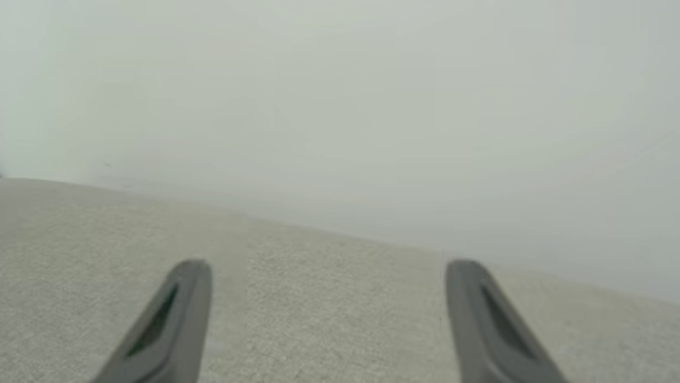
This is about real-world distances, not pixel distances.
how far away is the spot at (x=307, y=169) from the spot at (x=58, y=230)
Roughly is fine. Reply in plain English.
They're about 27 centimetres apart.
Is the spot at (x=73, y=164) nearer the camera than the spot at (x=307, y=169) is?
Nope.
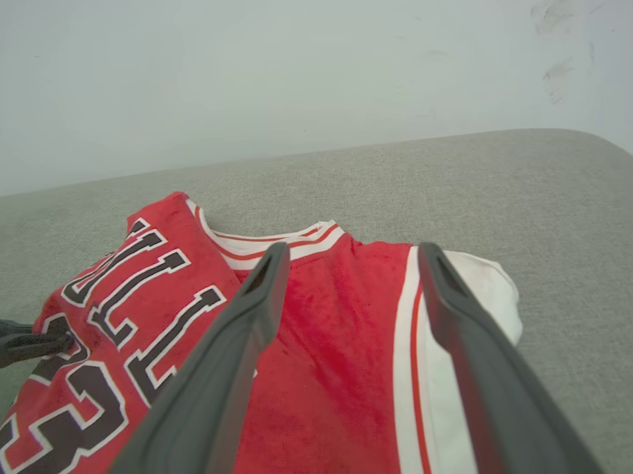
how far away is the plain white wall seen at (x=259, y=66) from the spot at (x=310, y=328)
Roughly is fine. Reply in plain English.
They're about 48 centimetres apart.
Is the plain white wall seen at (x=259, y=66) nearer the camera than the spot at (x=533, y=293) is?
Nope.
